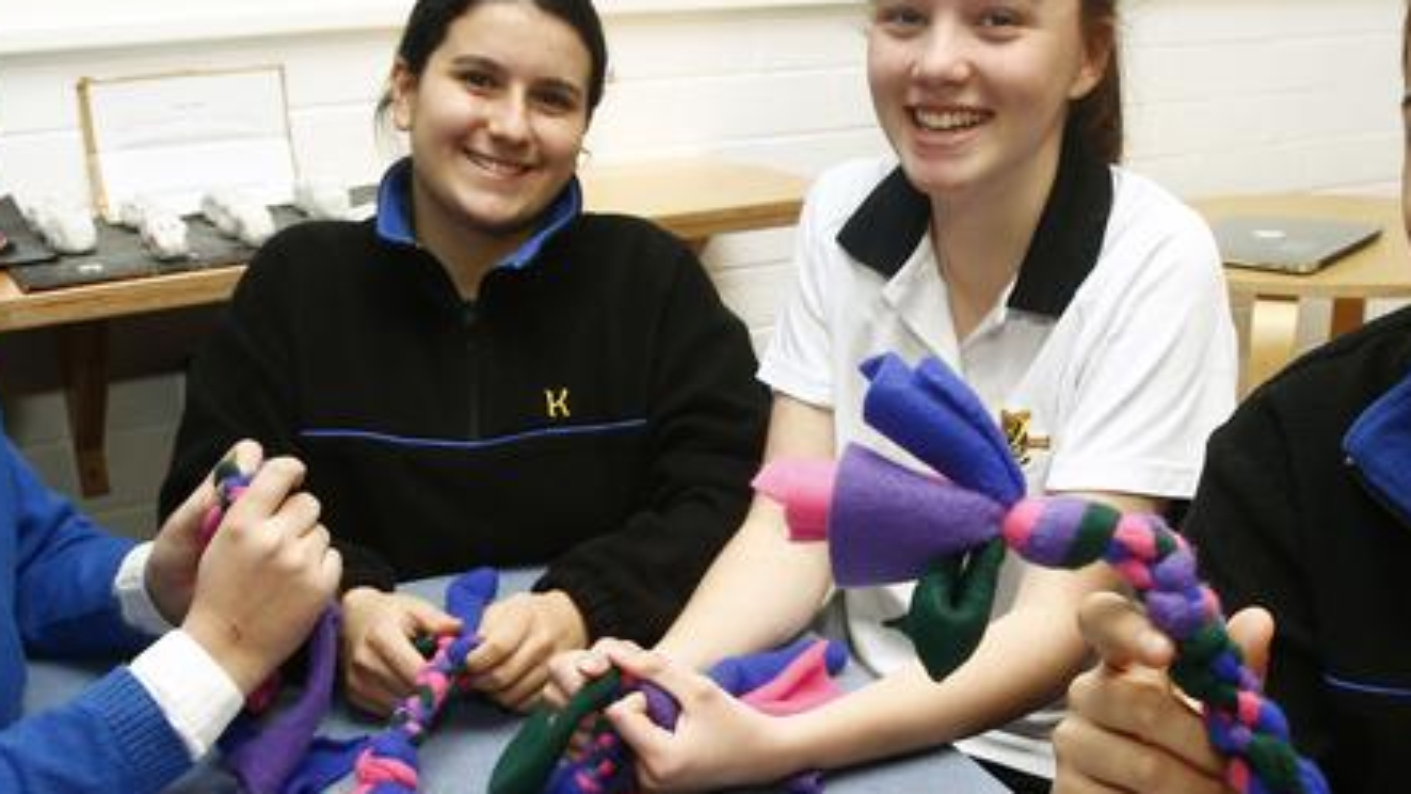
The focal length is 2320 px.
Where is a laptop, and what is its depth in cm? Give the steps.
Pixel: (1287, 241)
Edges: (1217, 241), (1380, 232)
Apparent span = √((1380 - 1217)² + (241 - 232)²) = 163 px
Real span ≈ 23.5 cm
Distance = focal length · real span / apparent span = 2320 · 23.5 / 163 = 334.5 cm
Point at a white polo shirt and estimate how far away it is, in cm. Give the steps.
Pixel: (1025, 360)
Edges: (788, 308), (1236, 398)
Apparent span = √((1236 - 788)² + (398 - 308)²) = 457 px
Real span ≈ 42.9 cm
Distance = focal length · real span / apparent span = 2320 · 42.9 / 457 = 217.8 cm
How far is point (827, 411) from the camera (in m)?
2.346
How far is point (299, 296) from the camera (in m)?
2.345
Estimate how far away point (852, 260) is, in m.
2.318
